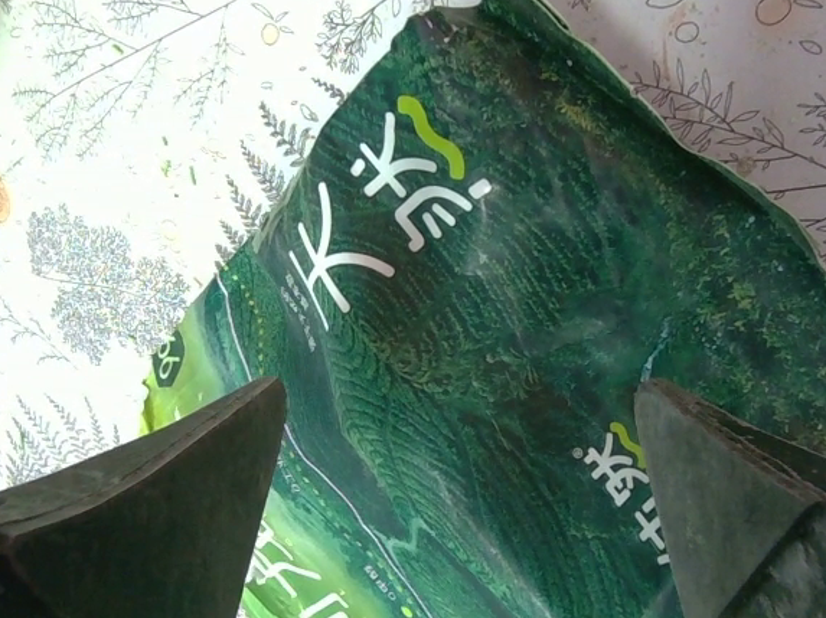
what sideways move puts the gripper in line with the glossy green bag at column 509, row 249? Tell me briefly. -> Something like 1.3 centimeters to the right.
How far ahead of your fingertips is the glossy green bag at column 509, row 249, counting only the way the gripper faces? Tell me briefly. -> The glossy green bag at column 509, row 249 is 3.7 centimeters ahead.
